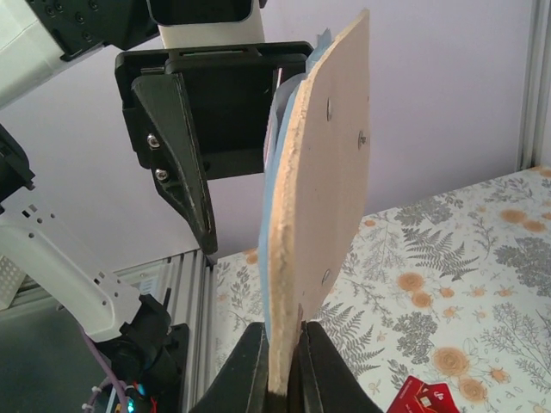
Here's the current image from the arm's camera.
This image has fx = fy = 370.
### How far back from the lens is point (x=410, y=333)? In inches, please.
20.1 in

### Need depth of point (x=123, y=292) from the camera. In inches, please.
18.1 in

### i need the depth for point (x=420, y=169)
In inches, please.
30.2 in

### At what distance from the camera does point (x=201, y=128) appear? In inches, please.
7.6 in

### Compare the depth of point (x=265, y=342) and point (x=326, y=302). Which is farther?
point (x=326, y=302)

